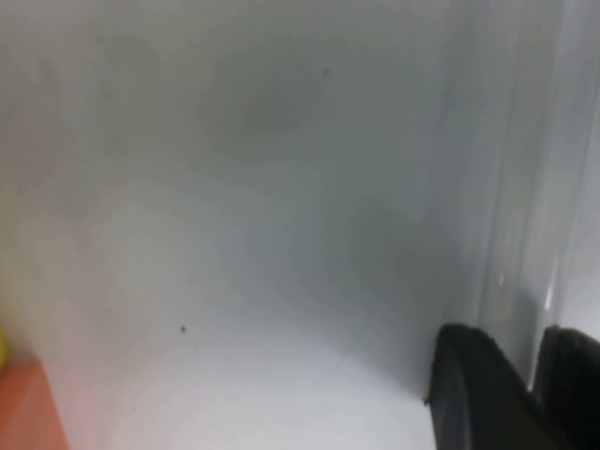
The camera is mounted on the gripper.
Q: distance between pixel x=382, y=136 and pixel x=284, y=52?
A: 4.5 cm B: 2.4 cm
B
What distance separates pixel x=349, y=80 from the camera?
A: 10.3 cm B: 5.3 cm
A
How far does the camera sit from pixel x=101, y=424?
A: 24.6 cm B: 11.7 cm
B
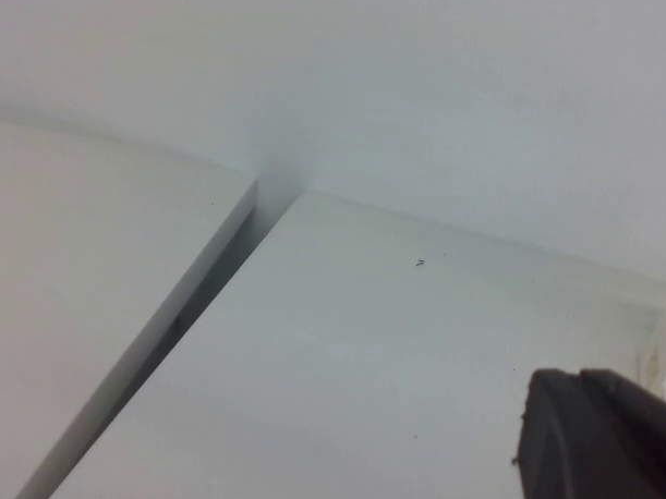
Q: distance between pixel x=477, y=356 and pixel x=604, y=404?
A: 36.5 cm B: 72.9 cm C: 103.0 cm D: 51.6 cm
D
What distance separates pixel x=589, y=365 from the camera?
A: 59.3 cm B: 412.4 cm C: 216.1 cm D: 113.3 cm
A
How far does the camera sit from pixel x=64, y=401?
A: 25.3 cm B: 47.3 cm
B
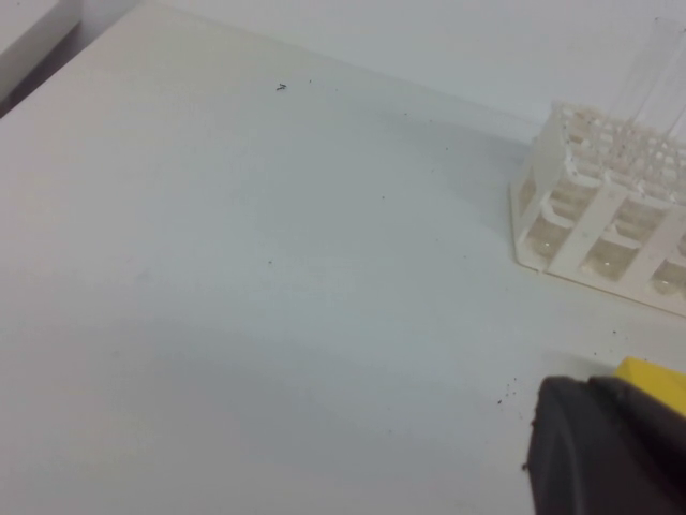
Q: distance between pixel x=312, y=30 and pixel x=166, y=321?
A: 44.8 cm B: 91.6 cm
A
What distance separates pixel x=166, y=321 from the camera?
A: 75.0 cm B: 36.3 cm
B
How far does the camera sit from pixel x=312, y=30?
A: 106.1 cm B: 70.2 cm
B
